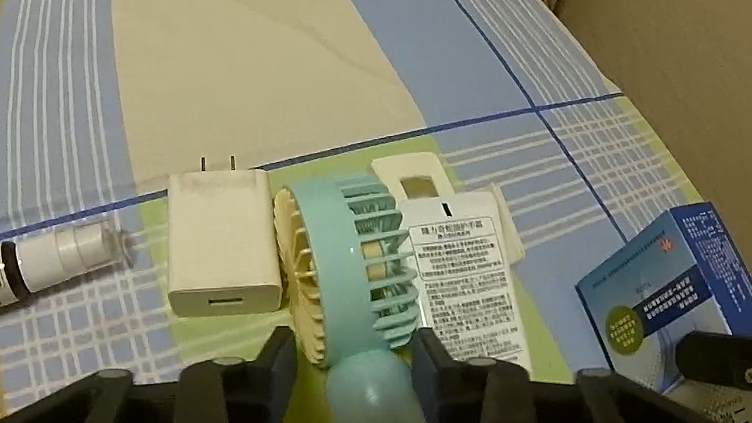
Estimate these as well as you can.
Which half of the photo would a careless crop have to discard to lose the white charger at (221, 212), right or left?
left

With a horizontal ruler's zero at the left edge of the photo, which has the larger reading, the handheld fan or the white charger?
the handheld fan

